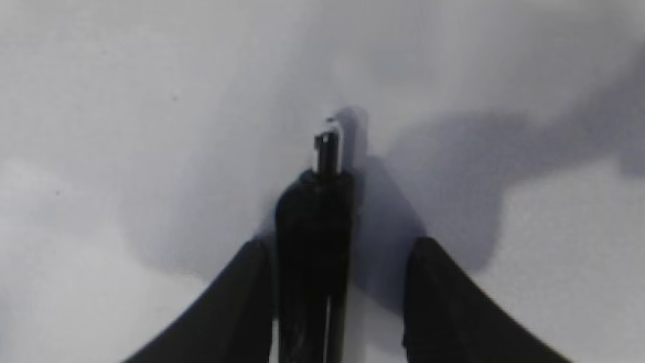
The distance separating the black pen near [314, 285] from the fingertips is 1.2cm.
